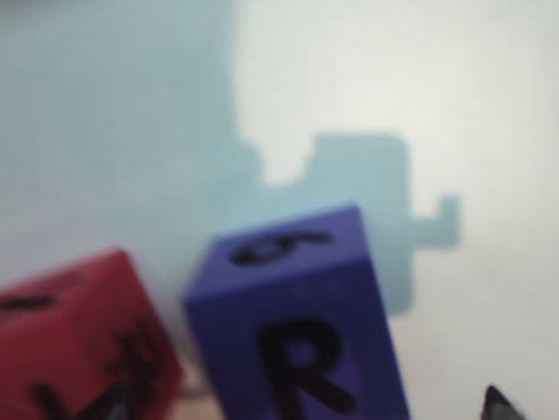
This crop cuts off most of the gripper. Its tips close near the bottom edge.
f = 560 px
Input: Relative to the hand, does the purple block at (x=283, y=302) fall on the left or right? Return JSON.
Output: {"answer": "left"}
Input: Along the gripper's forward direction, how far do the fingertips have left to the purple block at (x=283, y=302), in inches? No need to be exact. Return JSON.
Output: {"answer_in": 2}
